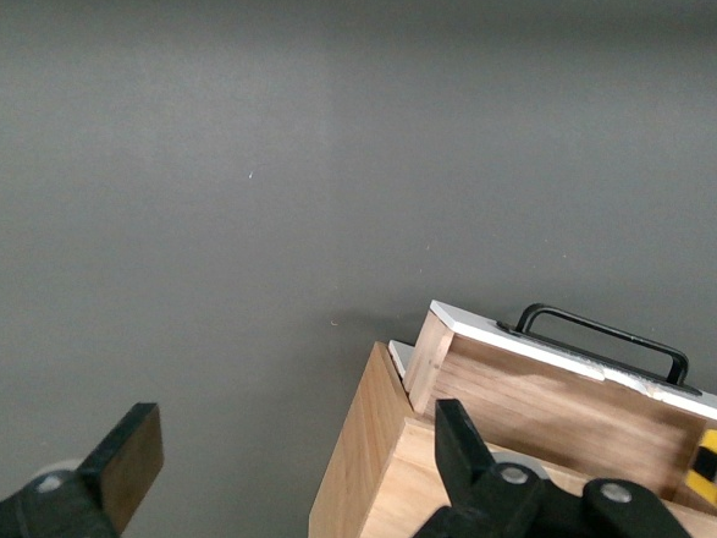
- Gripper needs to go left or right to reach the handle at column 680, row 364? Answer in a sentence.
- I'd say right.
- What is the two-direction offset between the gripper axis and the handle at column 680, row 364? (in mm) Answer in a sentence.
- The gripper should go 330 mm right and 63 mm down.
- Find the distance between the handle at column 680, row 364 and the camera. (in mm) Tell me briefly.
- About 428 mm.
